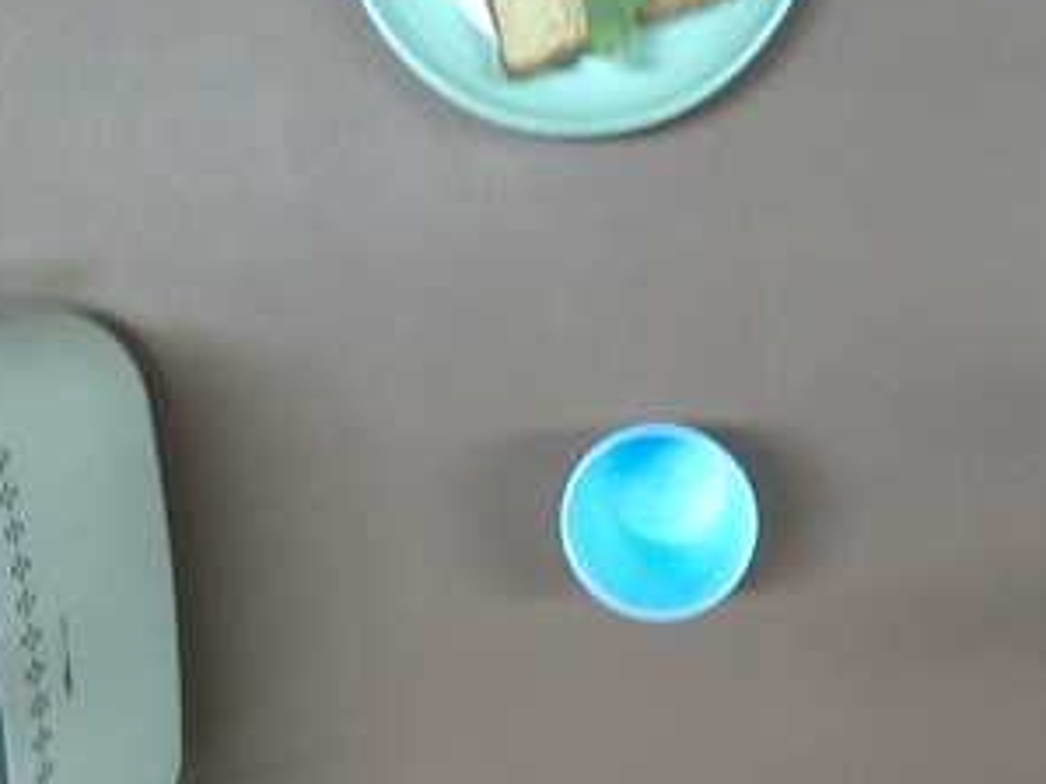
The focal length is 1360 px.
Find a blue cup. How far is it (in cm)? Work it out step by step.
Location: (659, 509)
Edges: (561, 523), (757, 523)
Size in the image = 757 - 561 = 196 px
Real size ≈ 8.3 cm
Depth = focal length * real size / size in the image = 1360 * 8.3 / 196 = 57.6 cm
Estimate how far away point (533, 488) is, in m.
0.619
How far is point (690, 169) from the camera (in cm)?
58.4
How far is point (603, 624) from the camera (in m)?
0.631
